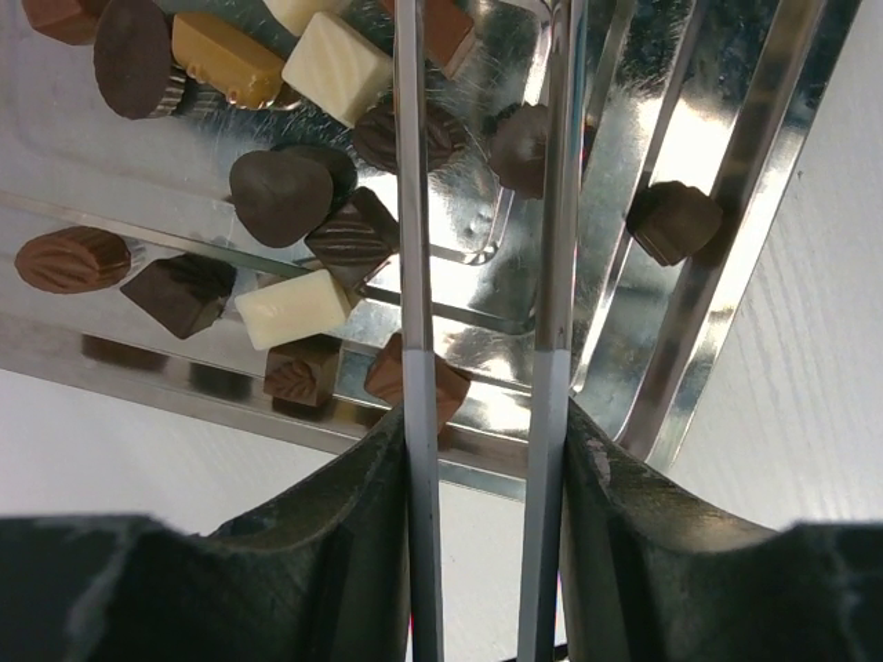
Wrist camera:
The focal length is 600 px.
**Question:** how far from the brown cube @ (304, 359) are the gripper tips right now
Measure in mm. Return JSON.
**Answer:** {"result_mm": 96}

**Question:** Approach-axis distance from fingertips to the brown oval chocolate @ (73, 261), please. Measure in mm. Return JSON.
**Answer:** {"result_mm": 72}

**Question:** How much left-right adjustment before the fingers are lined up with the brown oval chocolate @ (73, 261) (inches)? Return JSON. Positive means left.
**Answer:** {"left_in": 5.7}

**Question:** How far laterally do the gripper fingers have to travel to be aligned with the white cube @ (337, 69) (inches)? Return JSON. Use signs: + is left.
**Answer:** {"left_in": 1.8}

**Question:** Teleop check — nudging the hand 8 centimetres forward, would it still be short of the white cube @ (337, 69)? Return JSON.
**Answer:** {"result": true}

